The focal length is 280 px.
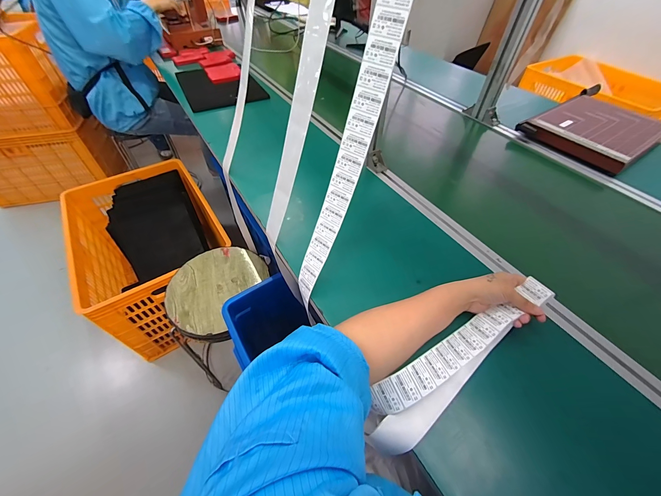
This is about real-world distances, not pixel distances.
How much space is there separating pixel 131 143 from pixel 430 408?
2.255 meters

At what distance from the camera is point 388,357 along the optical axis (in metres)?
0.353

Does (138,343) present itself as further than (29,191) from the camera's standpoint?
No

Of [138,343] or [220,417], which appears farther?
[138,343]

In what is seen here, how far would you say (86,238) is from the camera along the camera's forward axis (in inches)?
42.29

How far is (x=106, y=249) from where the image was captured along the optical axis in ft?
4.005

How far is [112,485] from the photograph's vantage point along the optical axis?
3.327ft

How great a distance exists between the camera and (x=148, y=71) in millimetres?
1234

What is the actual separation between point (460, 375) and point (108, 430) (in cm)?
132.1

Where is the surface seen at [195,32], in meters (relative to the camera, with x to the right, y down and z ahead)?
(-0.559, -0.893, 1.174)

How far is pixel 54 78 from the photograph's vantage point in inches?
49.99

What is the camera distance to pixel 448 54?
2057 millimetres

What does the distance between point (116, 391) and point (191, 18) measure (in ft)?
5.171

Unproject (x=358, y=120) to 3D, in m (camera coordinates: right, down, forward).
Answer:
(0.036, -0.164, 0.365)

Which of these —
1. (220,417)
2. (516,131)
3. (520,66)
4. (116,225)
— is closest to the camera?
(220,417)

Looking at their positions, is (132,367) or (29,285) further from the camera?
(29,285)

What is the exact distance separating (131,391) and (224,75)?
128.0cm

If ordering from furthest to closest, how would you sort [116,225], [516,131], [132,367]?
[132,367], [116,225], [516,131]

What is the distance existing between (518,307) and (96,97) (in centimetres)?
156.1

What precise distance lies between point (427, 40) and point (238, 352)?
240.3cm

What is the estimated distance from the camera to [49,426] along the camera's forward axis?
4.586ft

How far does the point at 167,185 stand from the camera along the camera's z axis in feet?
3.620

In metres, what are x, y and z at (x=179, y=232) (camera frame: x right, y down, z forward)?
(-0.593, -0.062, 1.114)
